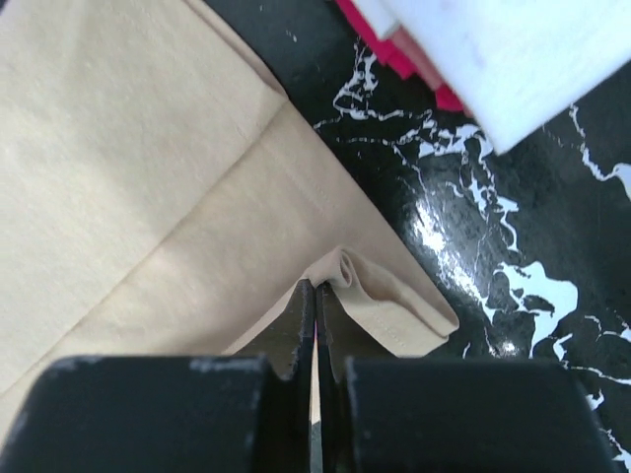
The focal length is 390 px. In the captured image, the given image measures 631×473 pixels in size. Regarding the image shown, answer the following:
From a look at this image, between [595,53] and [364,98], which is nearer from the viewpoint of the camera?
[595,53]

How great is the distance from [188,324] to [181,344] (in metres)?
0.01

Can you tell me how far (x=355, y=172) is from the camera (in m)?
0.17

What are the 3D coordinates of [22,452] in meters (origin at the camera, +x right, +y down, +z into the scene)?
(-0.023, 0.016, 0.030)

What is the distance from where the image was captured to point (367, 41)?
0.15 m

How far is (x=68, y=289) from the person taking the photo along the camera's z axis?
0.21 metres

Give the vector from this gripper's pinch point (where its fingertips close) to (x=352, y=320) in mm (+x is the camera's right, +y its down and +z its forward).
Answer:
(11, 2, -45)

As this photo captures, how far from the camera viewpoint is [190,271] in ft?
0.65

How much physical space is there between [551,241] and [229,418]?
0.18 meters

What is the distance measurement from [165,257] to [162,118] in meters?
0.07

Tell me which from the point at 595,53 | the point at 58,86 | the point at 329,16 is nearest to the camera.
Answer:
the point at 595,53

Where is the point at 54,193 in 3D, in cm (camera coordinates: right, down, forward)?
(-13.8, -2.5, 19.9)

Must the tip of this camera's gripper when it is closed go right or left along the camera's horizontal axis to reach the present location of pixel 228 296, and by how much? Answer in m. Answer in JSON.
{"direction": "left", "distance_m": 0.045}

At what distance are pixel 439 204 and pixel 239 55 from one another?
110mm

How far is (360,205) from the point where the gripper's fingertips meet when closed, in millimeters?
49

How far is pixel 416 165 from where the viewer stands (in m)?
0.17

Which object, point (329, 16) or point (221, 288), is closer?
point (329, 16)

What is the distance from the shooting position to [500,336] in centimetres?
18.3

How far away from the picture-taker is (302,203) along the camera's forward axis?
0.18 m

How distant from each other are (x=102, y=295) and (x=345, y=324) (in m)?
0.17

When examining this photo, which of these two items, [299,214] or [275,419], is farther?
[299,214]

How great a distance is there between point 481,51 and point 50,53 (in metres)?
0.19

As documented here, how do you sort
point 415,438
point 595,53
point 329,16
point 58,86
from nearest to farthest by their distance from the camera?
point 415,438 → point 595,53 → point 329,16 → point 58,86

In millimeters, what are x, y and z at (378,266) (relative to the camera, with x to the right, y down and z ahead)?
(26, 11, 171)

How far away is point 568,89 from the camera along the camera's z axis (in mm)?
103

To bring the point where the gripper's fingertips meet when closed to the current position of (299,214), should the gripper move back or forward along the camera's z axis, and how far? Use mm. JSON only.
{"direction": "forward", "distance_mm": 32}

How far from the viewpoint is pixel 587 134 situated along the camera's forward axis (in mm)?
157
